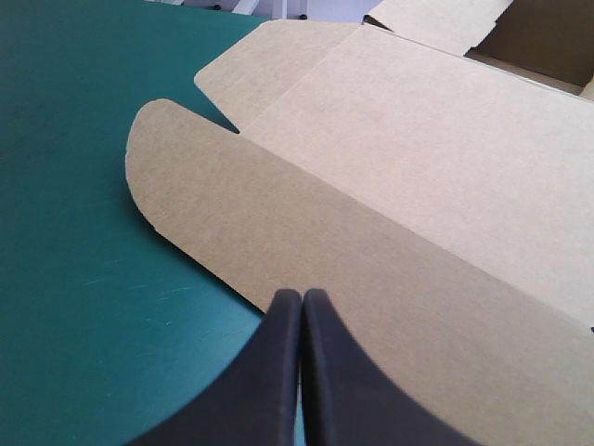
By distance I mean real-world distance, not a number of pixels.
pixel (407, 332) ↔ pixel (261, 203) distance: 0.133 m
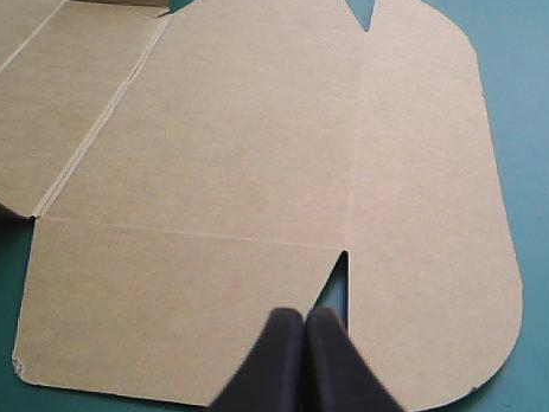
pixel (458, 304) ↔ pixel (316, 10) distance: 0.293 m
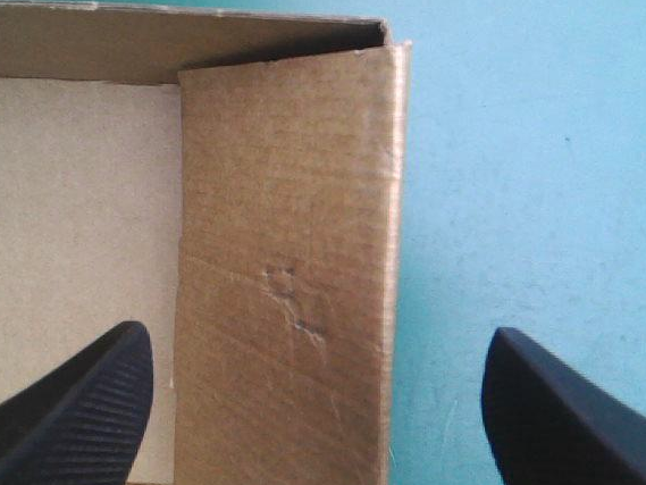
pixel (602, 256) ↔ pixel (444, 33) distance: 0.121 m
